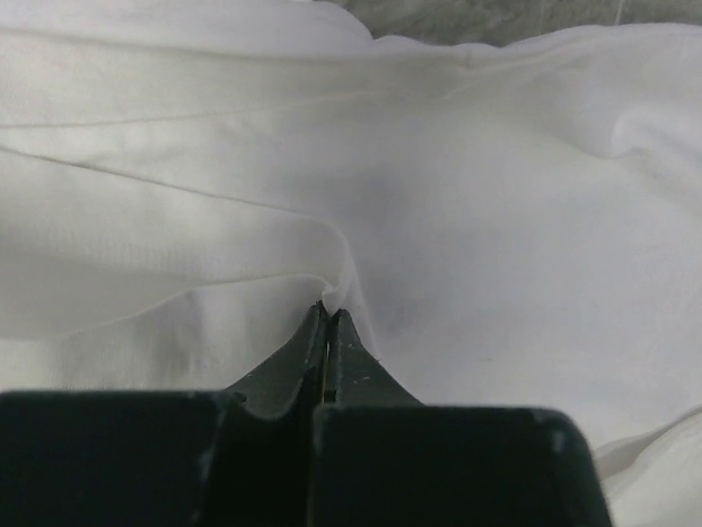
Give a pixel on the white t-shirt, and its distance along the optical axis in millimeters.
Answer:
(466, 195), 159 millimeters

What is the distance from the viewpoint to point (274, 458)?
0.05 metres

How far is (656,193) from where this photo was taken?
0.18 metres

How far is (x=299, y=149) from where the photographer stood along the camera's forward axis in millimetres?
136

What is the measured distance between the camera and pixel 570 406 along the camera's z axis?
205 millimetres

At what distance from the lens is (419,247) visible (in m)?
0.16

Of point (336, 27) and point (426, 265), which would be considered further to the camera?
point (426, 265)

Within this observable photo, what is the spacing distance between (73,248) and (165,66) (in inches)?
2.26

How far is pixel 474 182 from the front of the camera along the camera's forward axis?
0.16 m

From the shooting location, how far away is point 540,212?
0.559 feet

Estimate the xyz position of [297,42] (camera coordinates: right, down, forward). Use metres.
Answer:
(-0.015, -0.060, 0.119)

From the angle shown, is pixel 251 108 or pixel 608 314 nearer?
pixel 251 108

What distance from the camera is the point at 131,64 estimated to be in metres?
0.12

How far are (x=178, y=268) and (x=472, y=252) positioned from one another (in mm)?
103

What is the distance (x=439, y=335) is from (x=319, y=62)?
0.11 m

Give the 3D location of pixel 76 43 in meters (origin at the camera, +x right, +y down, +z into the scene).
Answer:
(-0.070, -0.056, 0.112)

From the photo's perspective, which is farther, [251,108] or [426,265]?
[426,265]
